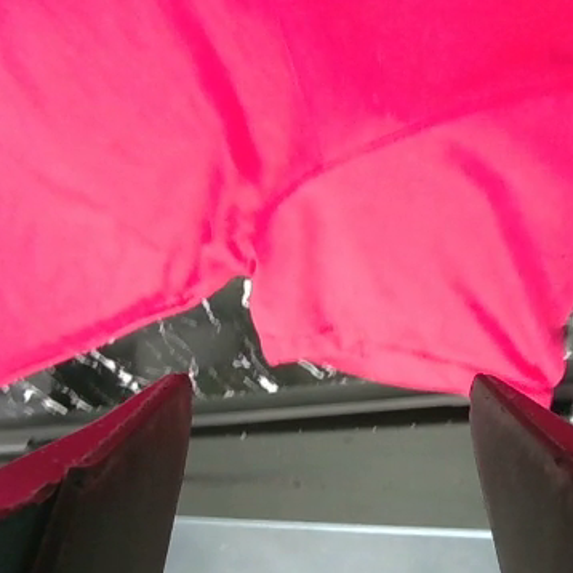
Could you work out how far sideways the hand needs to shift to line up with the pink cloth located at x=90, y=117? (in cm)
left by 10.1

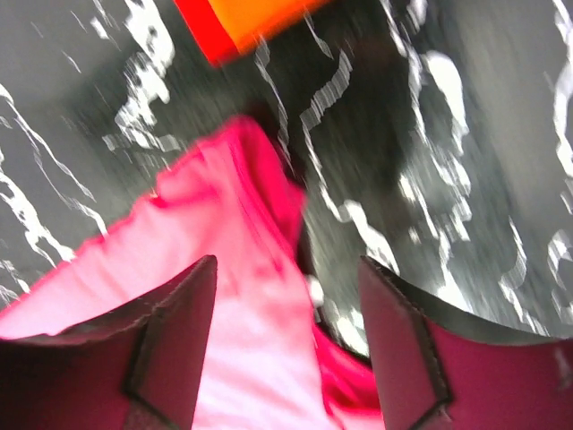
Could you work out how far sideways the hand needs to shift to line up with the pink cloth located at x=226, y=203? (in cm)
left by 3.1

